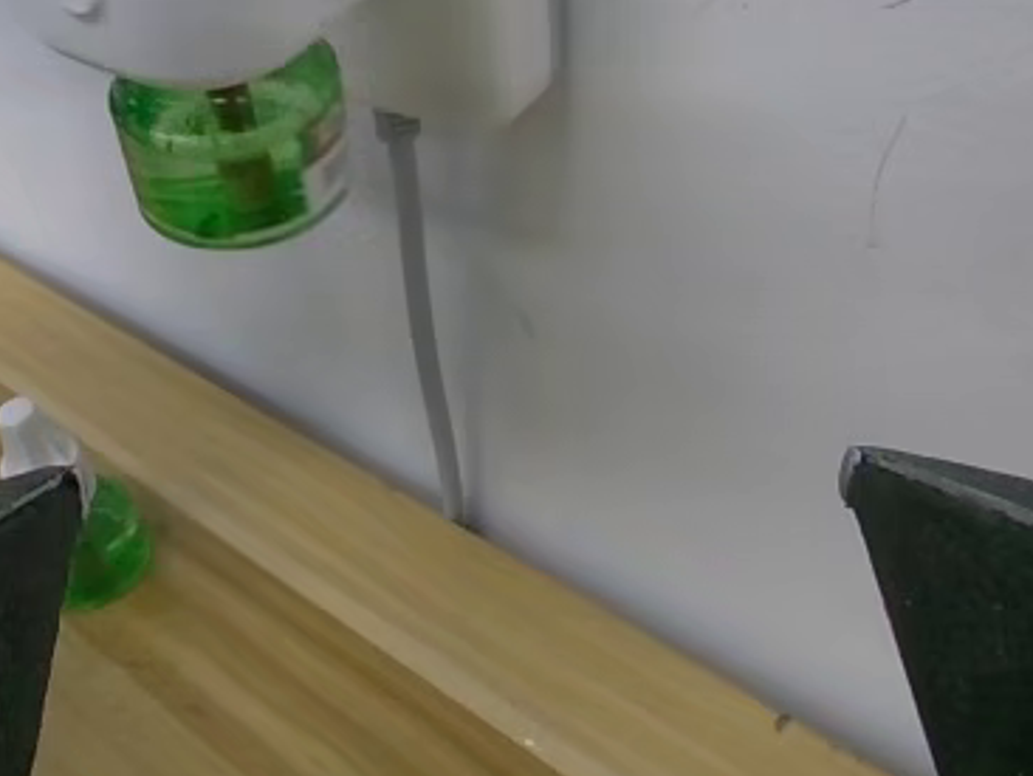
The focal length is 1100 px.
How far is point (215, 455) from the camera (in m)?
0.388
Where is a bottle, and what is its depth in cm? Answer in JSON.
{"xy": [241, 165], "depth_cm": 19.9}
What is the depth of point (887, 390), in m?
0.216
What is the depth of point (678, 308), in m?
0.242
